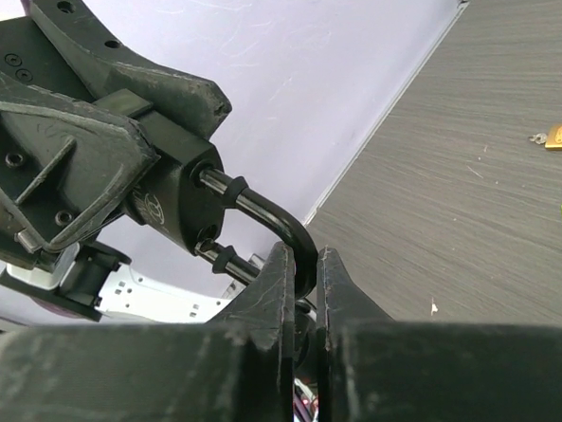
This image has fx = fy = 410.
Q: what depth is the surface at [158, 74] at
A: 16.5 cm
B: 25.1 cm
A: A
Q: Say whether the surface at [537, 21] sits closer to the lens than the surface at [39, 39] does.
A: No
B: Yes
A: A
Q: Estimate how far the surface at [537, 21] lies from the surface at [514, 212] in the physical scene.
A: 132.9 cm
B: 254.7 cm
C: 69.3 cm
D: 36.2 cm
A: D
Q: As seen in the photo, which lies farther from the camera: the surface at [152, 118] or the surface at [514, 212]?
A: the surface at [514, 212]
B: the surface at [152, 118]
A: A
Q: the camera and the surface at [142, 309] more than 21 cm apart?
A: Yes
B: No
A: A
Q: The surface at [94, 255]: more than 90 cm from the lens or not?
A: No
B: Yes
A: A
Q: Determine the distance from the surface at [158, 74] to the surface at [152, 118].
A: 1.8 cm
B: 0.8 cm
A: A
